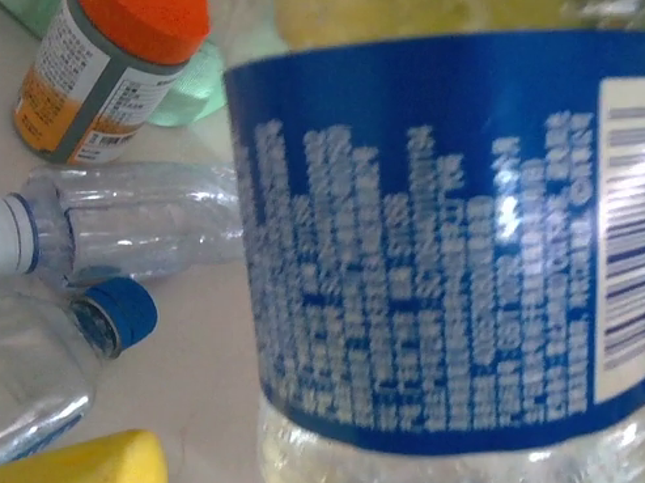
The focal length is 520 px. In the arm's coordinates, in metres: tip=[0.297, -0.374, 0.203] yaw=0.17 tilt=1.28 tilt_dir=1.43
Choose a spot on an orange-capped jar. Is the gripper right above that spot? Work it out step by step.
Orange-capped jar: pixel (105, 55)
Where the gripper would land: below the image
Gap right in the image ≈ -0.080 m
Gap up in the image ≈ 0.170 m
Image right, in the arm's axes = (cos(yaw), sin(yaw)) = (cos(0.17), sin(0.17)) = (0.986, 0.169)
Image up, in the arm's axes = (-sin(yaw), cos(yaw)) = (-0.169, 0.986)
Move = gap right * image right + gap up * image up = -0.080 * (0.986, 0.169) + 0.170 * (-0.169, 0.986) = (-0.108, 0.154) m
Target = tip + move = (0.297, -0.374) + (-0.108, 0.154) = (0.189, -0.220) m
Distance to move = sqrt((-0.108)^2 + 0.154^2) = 0.188 m
Lined up (within 0.02 m)? 0.188 >= 0.02, so no
